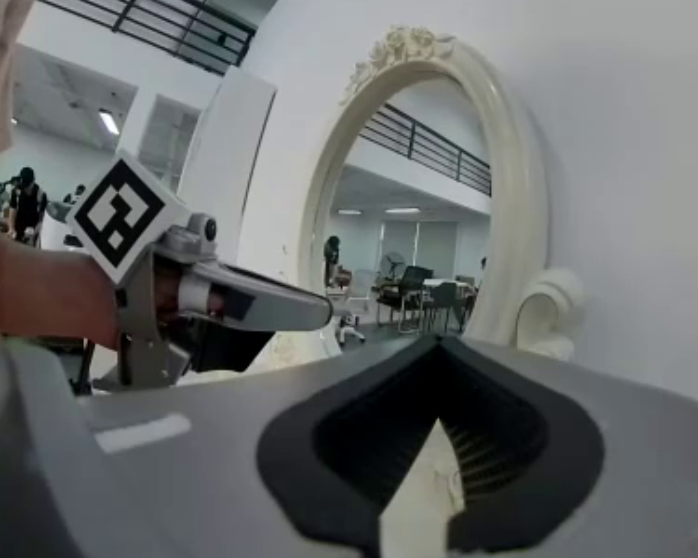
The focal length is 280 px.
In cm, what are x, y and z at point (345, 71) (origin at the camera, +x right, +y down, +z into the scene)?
(-4.3, -54.9, 64.4)

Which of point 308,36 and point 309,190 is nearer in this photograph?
point 309,190

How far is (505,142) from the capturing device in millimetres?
235

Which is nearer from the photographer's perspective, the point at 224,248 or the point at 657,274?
the point at 657,274

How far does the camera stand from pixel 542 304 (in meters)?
0.215

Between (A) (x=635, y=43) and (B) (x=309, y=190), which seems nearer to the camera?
(A) (x=635, y=43)

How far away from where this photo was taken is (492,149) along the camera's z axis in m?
0.249

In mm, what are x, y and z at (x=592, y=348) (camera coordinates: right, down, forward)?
(232, 86, 218)

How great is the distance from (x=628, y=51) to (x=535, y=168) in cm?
19.2

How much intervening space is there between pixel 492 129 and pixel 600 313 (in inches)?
9.07

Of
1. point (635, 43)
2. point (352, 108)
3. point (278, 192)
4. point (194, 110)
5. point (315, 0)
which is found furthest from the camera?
point (194, 110)

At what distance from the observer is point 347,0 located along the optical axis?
2.366ft

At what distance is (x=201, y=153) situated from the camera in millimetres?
1166

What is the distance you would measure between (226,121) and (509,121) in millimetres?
1315

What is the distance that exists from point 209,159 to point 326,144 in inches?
34.15

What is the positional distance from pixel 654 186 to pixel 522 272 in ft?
0.525

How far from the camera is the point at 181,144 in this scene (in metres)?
3.472

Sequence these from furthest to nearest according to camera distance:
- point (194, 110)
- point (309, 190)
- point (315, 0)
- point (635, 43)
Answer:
point (194, 110), point (315, 0), point (309, 190), point (635, 43)

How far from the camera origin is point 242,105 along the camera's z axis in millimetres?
1188

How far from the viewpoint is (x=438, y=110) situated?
37.9cm

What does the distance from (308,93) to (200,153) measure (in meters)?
0.609

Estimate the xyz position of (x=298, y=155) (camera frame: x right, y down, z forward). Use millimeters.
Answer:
(-169, -367, 831)

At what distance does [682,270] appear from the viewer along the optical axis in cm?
14.2
